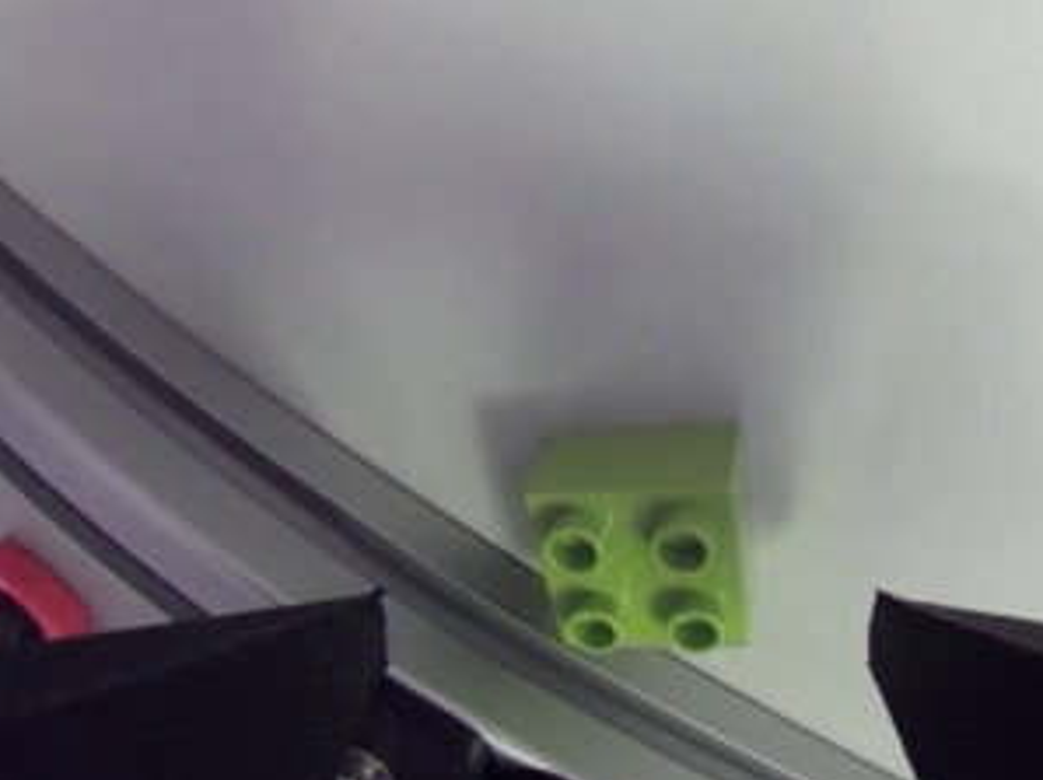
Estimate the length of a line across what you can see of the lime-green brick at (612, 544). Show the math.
True size ≈ 3.0 cm
Endpoints: (534, 551), (739, 534)
Size in the image = √((739 - 534)² + (551 - 534)²) = 206 px
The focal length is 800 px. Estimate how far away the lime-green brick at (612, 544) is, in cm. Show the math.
Depth = focal length · true size / size in the image = 800 · 3.0 / 206 = 11.7 cm
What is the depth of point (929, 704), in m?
0.086
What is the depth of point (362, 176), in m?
0.117
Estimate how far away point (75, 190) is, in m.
0.128
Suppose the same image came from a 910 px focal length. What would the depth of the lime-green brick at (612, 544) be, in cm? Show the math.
Depth = focal length · true size / size in the image = 910 · 3.0 / 206 = 13.3 cm
